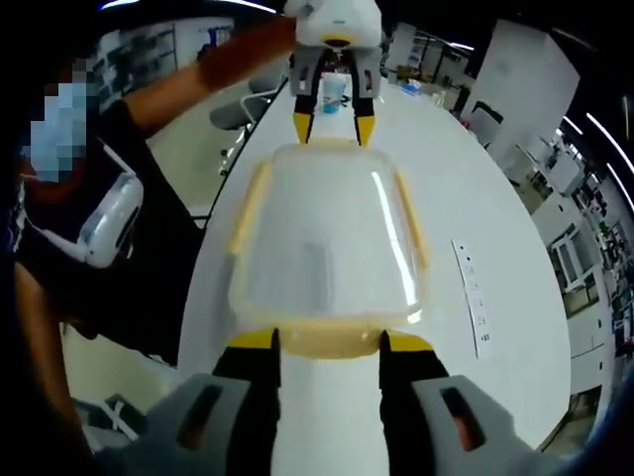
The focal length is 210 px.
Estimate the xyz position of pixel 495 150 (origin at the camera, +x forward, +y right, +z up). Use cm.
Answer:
(182.8, 215.5, 116.1)

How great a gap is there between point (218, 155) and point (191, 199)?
1.940 feet

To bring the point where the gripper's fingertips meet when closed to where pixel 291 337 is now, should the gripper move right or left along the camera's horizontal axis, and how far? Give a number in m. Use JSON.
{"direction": "left", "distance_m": 0.032}

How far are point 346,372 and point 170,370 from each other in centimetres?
46.5

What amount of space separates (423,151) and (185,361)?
913mm

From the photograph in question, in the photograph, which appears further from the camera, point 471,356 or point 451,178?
point 451,178

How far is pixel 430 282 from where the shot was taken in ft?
1.249

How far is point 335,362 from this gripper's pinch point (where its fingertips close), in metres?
0.206

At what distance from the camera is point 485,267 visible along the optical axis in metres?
0.417

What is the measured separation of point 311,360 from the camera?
0.283 metres

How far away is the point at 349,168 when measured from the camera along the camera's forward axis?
0.234 metres

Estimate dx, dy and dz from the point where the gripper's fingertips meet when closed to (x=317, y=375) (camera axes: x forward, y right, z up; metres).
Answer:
(0.143, -0.026, -0.150)

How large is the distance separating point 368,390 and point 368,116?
1.247 feet

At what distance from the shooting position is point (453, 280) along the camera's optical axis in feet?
1.274

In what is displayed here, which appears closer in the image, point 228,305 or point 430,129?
point 228,305

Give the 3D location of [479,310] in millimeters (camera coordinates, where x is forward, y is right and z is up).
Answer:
(350, 335, -154)

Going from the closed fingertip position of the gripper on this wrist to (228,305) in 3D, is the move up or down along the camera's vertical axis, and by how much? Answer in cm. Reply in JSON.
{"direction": "down", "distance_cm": 5.5}

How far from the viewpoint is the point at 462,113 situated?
2.417 meters

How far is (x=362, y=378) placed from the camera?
0.896ft

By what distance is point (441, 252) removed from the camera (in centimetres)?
42.5

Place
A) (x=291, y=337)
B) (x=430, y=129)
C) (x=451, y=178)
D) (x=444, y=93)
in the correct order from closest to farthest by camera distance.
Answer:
(x=291, y=337) < (x=451, y=178) < (x=430, y=129) < (x=444, y=93)

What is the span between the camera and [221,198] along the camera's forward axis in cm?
43.8

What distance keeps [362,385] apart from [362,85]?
403 millimetres

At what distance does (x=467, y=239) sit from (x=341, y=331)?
499mm

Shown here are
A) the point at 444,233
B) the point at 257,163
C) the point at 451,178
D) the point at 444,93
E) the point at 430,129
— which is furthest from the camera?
the point at 444,93

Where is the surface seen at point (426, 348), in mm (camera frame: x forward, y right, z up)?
(80, 46, -50)

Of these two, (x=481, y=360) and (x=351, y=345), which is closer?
(x=351, y=345)
